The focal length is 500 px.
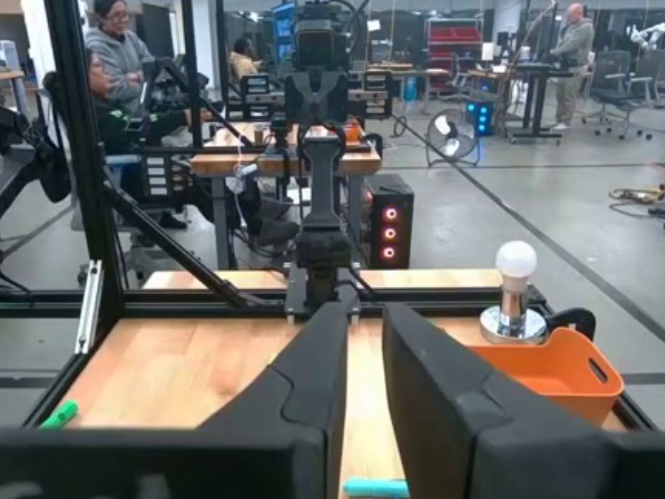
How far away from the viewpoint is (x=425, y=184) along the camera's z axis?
4.584m

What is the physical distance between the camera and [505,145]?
5.582 metres

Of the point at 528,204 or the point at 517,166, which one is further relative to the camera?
the point at 517,166

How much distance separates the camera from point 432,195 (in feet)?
14.110

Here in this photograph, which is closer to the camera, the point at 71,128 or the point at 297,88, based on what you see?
the point at 297,88

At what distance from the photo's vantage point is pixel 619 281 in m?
2.981

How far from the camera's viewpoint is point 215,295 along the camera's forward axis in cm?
85.0

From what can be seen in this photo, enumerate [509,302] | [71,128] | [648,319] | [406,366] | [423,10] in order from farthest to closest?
[423,10], [648,319], [509,302], [71,128], [406,366]

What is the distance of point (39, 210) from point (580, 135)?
5721 mm

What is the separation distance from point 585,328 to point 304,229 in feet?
1.532

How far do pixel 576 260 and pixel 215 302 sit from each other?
2964 mm

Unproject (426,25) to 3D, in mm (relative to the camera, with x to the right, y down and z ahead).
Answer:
(920, -2199, 4942)

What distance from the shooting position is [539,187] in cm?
468.9

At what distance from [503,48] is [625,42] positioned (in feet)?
4.010

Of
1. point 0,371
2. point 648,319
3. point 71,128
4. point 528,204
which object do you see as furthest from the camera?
point 528,204

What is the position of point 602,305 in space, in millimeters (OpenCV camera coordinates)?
(1437, 296, 2718)

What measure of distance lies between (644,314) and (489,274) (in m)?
2.115

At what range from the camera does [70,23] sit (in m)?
0.646

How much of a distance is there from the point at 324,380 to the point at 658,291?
10.990 feet

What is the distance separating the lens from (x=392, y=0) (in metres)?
4.815

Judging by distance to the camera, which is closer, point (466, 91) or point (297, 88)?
point (297, 88)

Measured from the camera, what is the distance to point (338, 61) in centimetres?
59.6

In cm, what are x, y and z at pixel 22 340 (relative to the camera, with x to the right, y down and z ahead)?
(-149.9, 44.0, 233.0)
